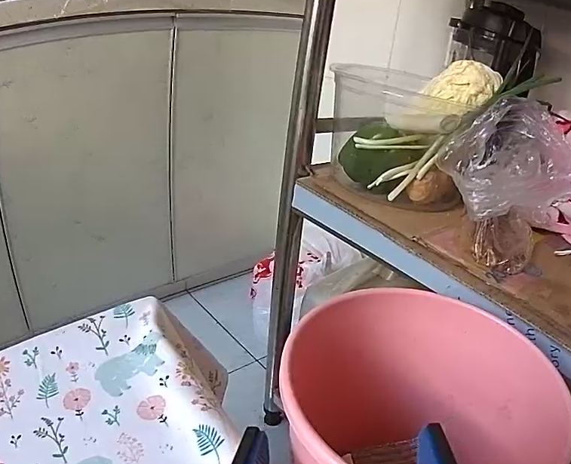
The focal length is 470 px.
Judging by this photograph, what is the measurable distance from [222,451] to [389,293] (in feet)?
0.66

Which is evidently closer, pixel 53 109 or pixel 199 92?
pixel 53 109

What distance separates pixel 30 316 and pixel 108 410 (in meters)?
0.79

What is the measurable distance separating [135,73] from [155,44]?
0.07 m

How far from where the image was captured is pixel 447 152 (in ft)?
1.63

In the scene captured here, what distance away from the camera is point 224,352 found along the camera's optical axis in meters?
1.06

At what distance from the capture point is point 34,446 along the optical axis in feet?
0.87

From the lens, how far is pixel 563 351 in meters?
0.37

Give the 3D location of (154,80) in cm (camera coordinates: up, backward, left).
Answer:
(32.7, -92.7, 28.0)

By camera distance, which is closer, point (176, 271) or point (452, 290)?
point (452, 290)

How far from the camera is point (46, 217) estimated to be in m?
0.89

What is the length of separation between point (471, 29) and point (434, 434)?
27.21 inches

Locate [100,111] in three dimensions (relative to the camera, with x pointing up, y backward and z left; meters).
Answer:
(0.258, -0.882, 0.378)

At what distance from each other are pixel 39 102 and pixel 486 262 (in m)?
0.82

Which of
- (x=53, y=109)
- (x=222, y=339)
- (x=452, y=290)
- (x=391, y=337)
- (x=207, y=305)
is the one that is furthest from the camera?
(x=207, y=305)

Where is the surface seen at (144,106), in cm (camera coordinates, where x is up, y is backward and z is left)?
(27.3, -93.9, 30.1)

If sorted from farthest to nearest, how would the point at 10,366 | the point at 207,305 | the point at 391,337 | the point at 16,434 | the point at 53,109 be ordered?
the point at 207,305
the point at 53,109
the point at 391,337
the point at 10,366
the point at 16,434

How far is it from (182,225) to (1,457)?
0.90 meters

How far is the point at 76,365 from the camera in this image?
33.5 cm

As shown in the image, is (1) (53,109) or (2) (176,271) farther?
(2) (176,271)

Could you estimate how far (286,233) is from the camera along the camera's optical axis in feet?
2.27

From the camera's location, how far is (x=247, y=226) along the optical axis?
4.160ft

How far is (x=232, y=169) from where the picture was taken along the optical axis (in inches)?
45.59
